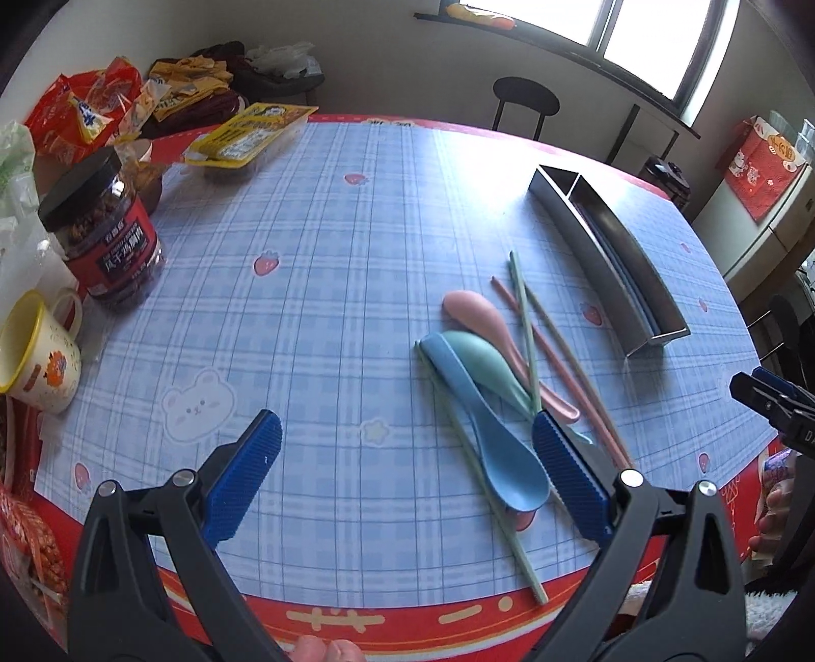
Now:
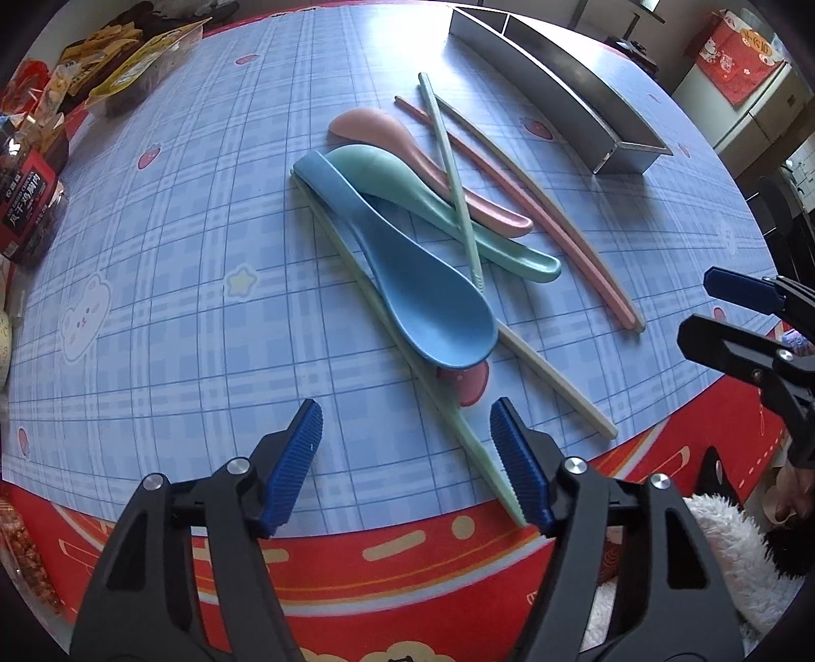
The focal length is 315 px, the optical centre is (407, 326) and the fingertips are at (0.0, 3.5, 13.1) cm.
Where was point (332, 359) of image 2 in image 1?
[442, 497]
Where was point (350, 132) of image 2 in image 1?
[464, 319]
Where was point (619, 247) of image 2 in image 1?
[633, 419]
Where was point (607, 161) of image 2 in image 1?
[639, 348]
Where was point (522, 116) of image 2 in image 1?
[582, 302]
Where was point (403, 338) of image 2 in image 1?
[490, 488]
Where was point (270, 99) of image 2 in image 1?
[387, 247]
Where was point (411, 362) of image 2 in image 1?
[492, 503]
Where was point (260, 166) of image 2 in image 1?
[386, 327]
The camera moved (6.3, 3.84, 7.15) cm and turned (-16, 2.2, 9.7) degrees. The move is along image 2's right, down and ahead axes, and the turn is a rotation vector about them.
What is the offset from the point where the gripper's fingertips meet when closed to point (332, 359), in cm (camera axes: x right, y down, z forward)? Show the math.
Match in image 1: (442, 497)
Lens distortion: too large to triangulate
Depth by eye ≈ 13.7 cm
Right of the camera = (x − centre x) × depth ÷ focal length = (332 − 407) × 13.7 ÷ 315 = -3.3 cm
Down from the camera = (y − centre y) × depth ÷ focal length = (359 − 326) × 13.7 ÷ 315 = 1.4 cm
From the fingertips = (right, down, depth) − fingertips = (-3.3, 1.4, 13.7) − (0.0, 3.5, 13.1) = (-3.3, -2.1, 0.6) cm
Would the fingertips close on that exact spot? maybe
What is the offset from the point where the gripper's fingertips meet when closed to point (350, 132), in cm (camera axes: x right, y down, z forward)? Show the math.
Match in image 1: (464, 319)
Lens distortion: too large to triangulate
Depth by eye ≈ 16.2 cm
Right of the camera ≈ -3.4 cm
Down from the camera ≈ -11.7 cm
From the fingertips = (right, down, depth) − fingertips = (-3.4, -11.7, 16.2) − (0.0, 3.5, 13.1) = (-3.4, -15.2, 3.1) cm
Would the fingertips close on that exact spot? no
